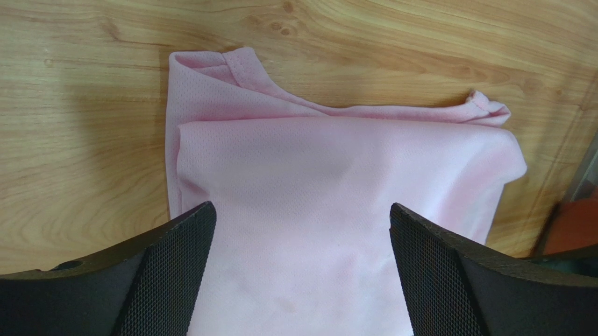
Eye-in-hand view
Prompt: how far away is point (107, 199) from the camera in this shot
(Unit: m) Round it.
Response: The depth is 0.14 meters.

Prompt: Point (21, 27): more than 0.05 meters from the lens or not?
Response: Yes.

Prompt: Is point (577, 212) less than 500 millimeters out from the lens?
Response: Yes.

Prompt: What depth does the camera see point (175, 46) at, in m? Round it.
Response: I'd say 0.13 meters.

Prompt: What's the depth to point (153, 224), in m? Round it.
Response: Roughly 0.16 meters.

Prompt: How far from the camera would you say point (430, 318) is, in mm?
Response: Maybe 101 millimeters.

